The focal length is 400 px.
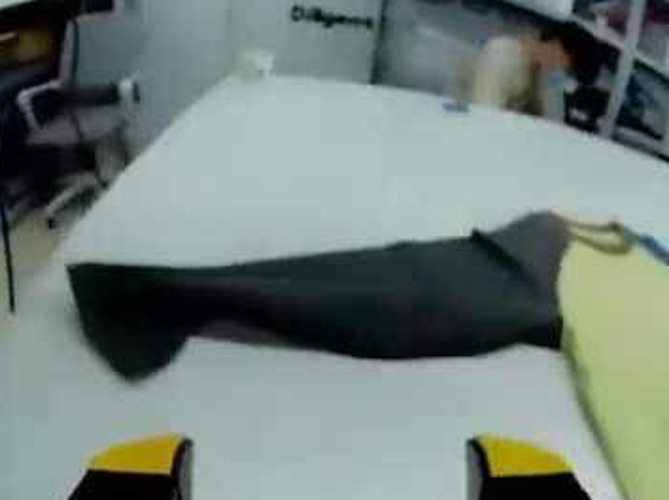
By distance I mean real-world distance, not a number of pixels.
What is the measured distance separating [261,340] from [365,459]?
91mm

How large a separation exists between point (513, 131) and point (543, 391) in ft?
2.62

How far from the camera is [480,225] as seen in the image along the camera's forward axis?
1.276ft

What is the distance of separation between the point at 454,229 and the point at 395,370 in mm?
196

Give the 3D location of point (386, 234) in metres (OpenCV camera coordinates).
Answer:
(0.045, -0.013, 0.345)

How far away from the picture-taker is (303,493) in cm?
15.0

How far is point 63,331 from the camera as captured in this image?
0.20 m

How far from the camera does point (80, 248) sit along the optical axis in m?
0.27

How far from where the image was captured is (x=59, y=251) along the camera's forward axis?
0.856 feet

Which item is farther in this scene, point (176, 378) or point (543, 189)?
point (543, 189)

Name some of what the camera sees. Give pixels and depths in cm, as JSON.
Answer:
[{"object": "white table", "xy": [284, 436], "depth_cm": 17.4}]

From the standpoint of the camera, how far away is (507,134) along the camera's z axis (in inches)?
31.27

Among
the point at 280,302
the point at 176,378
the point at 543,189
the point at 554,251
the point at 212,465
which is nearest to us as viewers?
the point at 212,465

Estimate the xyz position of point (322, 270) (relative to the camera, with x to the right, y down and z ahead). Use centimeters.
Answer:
(-0.8, 1.4, 26.9)

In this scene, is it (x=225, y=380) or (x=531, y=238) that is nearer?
(x=225, y=380)

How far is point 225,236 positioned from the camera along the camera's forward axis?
1.013ft

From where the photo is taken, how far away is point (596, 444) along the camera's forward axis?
180mm

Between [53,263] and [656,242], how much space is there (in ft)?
2.33
